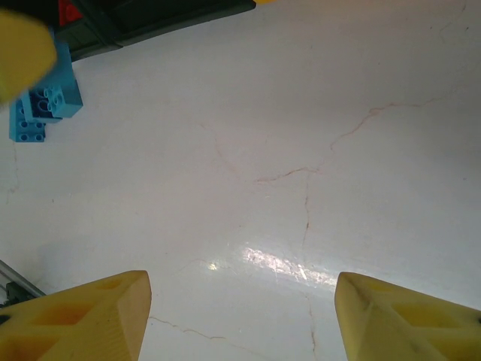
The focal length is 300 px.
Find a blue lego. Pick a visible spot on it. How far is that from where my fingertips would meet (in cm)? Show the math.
Where the fingertips would meet: at (243, 286), depth ≈ 9.4 cm
Blue lego: at (64, 98), depth ≈ 30.2 cm
Forward = object depth − fingertip depth = 30.2 − 9.4 = 20.8 cm
Right of the fingertips ≈ -18.2 cm
Down from the fingertips ≈ -11.9 cm
Straight-line distance = √(forward² + right² + down²) = √(20.8² + (-18.2)² + (-11.9)²) = 30.1 cm
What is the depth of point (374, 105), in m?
0.15
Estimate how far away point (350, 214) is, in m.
0.17
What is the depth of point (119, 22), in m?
0.20
